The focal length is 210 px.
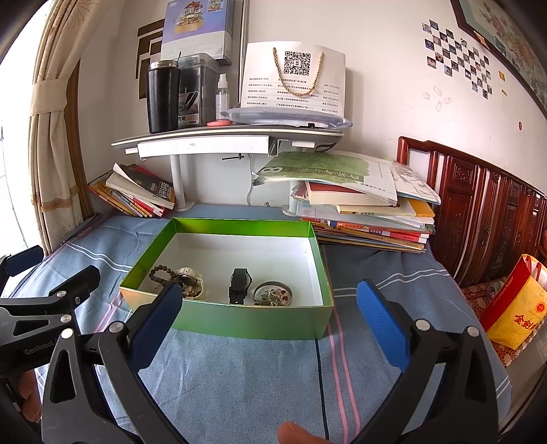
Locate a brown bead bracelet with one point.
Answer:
[157,273]

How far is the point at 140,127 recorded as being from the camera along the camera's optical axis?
0.561 metres

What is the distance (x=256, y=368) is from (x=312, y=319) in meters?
0.093

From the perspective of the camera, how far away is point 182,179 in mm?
584

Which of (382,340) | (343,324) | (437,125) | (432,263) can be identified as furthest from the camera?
(437,125)

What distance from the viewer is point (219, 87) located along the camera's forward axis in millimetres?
400

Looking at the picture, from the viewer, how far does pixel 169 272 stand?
0.980ft

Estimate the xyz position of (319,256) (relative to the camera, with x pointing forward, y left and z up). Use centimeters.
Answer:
(30.0, -7.2, -5.1)

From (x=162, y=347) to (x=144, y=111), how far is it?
681 millimetres

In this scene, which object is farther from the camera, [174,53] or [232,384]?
[174,53]

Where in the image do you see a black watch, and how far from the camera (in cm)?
(239, 281), 28.4 cm

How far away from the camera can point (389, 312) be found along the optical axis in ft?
0.240

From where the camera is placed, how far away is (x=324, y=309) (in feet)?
0.706

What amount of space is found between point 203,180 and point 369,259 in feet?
1.742

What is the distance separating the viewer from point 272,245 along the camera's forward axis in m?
0.413

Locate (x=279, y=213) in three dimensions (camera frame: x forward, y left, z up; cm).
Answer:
(60.2, -2.6, 2.3)

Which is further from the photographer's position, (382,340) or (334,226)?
(334,226)

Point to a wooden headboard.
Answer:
[485,212]

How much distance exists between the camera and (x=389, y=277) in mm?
325

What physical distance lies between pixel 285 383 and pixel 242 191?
553 millimetres

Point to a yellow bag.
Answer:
[516, 314]

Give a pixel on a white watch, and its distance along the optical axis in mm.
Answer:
[190,278], 304 mm
